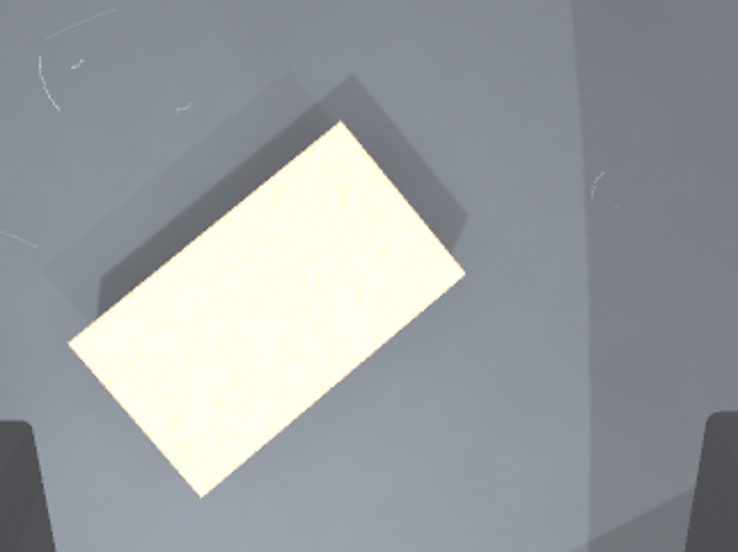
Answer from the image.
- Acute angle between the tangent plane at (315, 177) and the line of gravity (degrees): 90
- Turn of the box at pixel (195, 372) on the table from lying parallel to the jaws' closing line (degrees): 39
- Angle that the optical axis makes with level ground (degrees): 83
